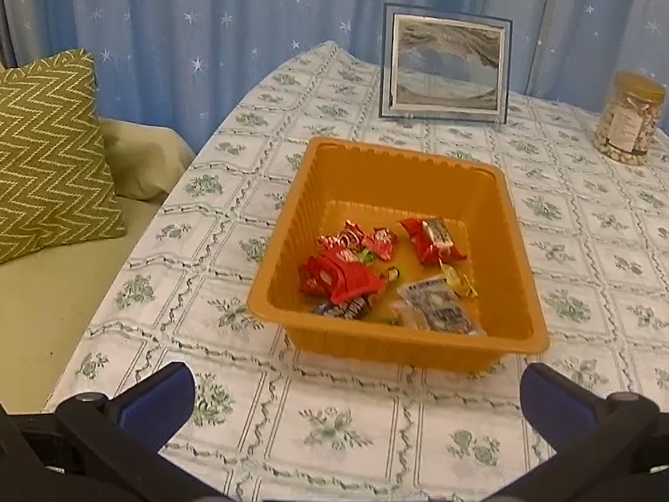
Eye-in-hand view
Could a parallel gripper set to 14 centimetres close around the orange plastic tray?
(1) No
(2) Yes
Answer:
(1)
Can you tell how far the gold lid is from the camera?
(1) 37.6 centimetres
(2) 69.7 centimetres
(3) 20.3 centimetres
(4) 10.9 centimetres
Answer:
(2)
